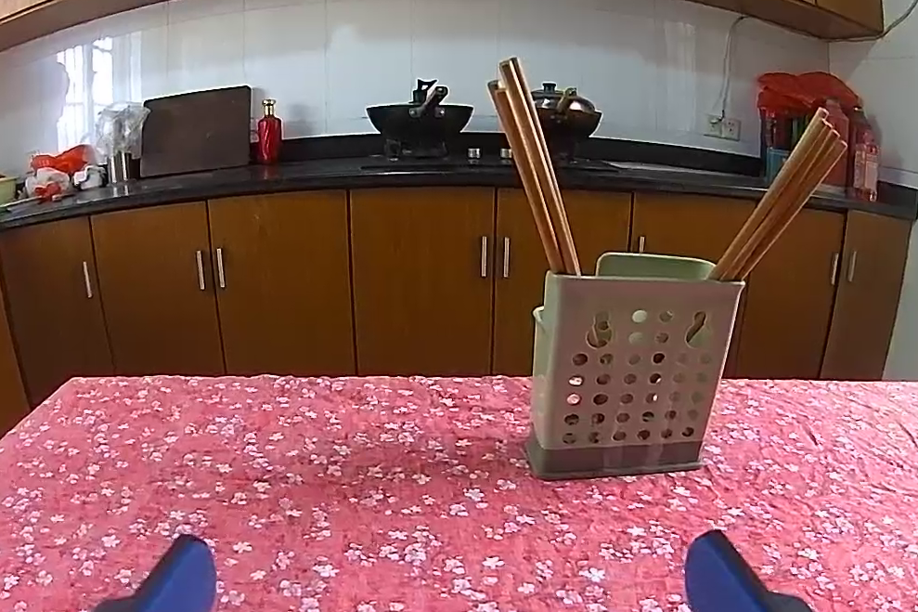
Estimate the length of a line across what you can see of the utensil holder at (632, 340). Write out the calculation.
True size ≈ 15.8 cm
Edges: (630, 474), (640, 254)
Size in pixels = sqrt((640 - 630)^2 + (474 - 254)^2) = 220 px
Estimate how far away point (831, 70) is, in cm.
179.4
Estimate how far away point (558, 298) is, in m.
0.332
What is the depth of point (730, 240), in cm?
152.0
